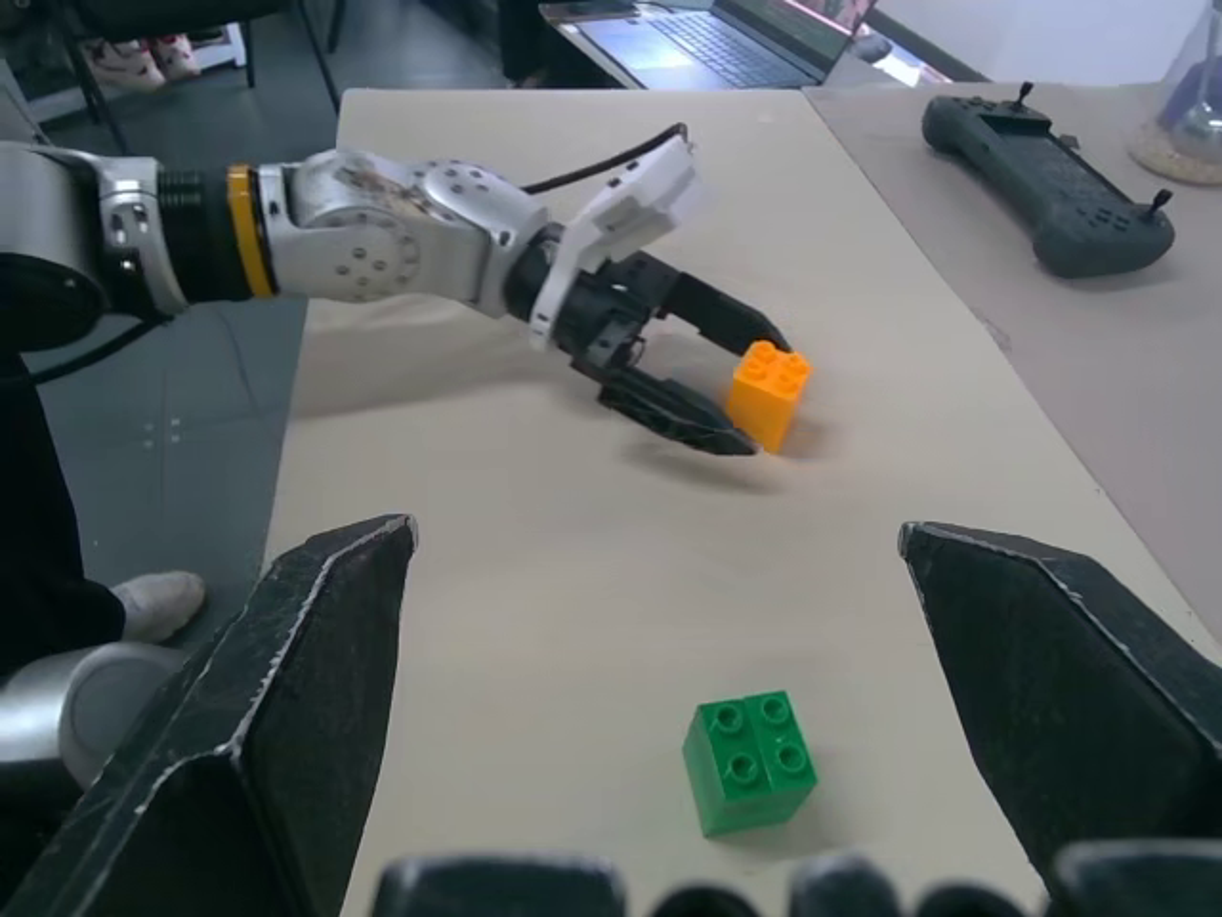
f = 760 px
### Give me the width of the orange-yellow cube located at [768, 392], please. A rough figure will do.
~3 cm

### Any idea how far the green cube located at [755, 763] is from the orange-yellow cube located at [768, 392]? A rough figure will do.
~17 cm

